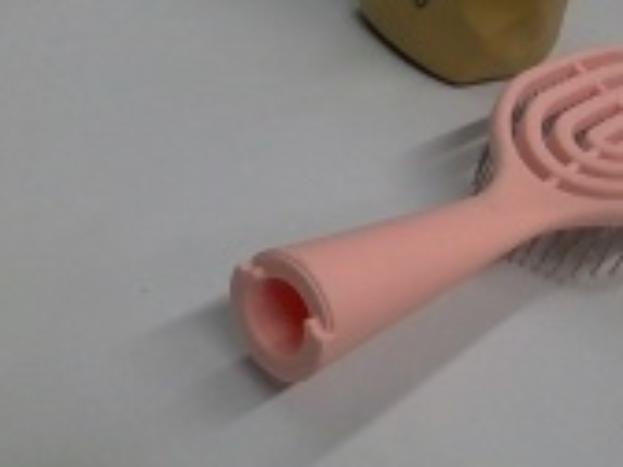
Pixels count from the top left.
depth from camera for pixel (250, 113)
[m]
0.291
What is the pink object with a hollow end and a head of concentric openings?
It is a hairbrush with a vented head.
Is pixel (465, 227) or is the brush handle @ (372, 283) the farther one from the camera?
pixel (465, 227)
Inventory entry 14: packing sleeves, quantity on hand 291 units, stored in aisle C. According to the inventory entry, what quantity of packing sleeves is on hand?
The quantity of packing sleeves on hand is 291 units.
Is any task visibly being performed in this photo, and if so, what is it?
No task is evident.
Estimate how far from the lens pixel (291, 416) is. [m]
0.197
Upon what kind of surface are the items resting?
A plain, light grey surface.
